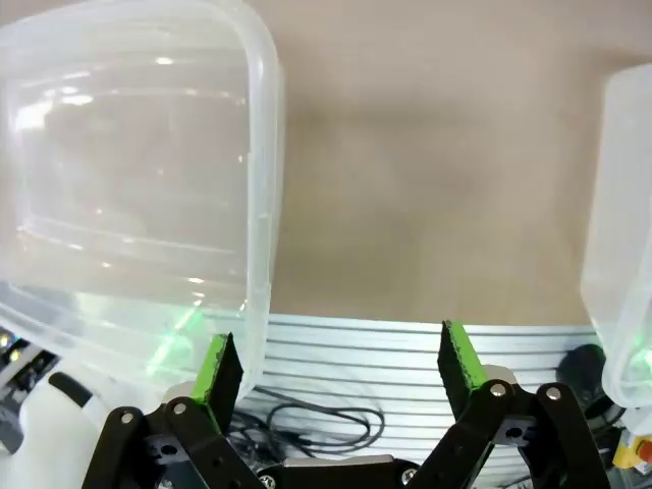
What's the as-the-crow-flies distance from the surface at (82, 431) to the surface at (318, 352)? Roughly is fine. The actual distance between the surface at (82, 431) and the surface at (318, 352) is close to 0.31 m.
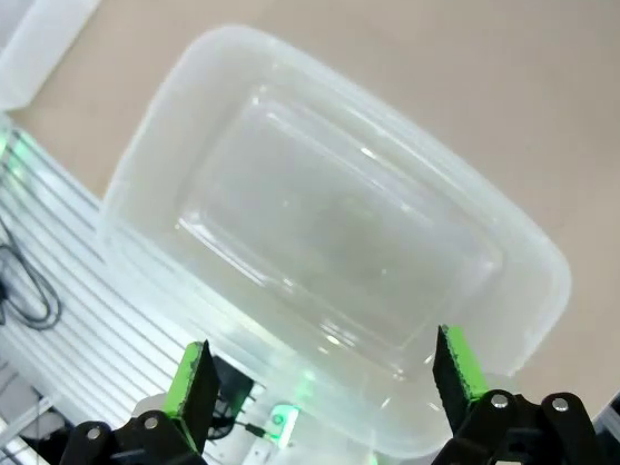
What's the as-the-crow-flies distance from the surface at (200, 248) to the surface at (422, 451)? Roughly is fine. The actual distance between the surface at (200, 248) and the surface at (422, 451) is close to 0.27 m.
